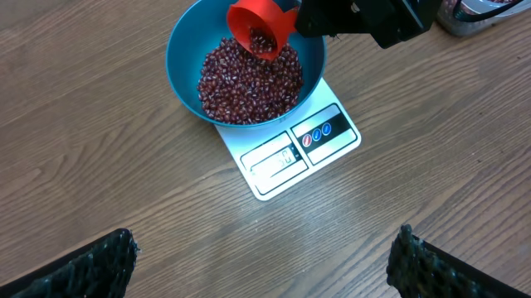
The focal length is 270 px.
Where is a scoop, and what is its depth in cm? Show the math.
Position in the image: (253, 13)
Edge pixels: (226, 15), (288, 37)
Size in pixels = √((288 − 226)² + (37 − 15)²) = 66 px
Actual size ≈ 6.5 cm
Depth = focal length × actual size / size in pixels = 270 × 6.5 / 66 = 26.6 cm
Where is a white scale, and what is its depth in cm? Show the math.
Position in the image: (280, 152)
Edge pixels: (238, 165), (341, 105)
Size in pixels = √((341 − 238)² + (165 − 105)²) = 119 px
Actual size ≈ 15.1 cm
Depth = focal length × actual size / size in pixels = 270 × 15.1 / 119 = 34.3 cm
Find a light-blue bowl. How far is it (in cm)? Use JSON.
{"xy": [200, 29], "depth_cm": 31.6}
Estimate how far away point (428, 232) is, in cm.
31.9
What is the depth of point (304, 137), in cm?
33.8
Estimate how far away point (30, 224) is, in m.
0.351
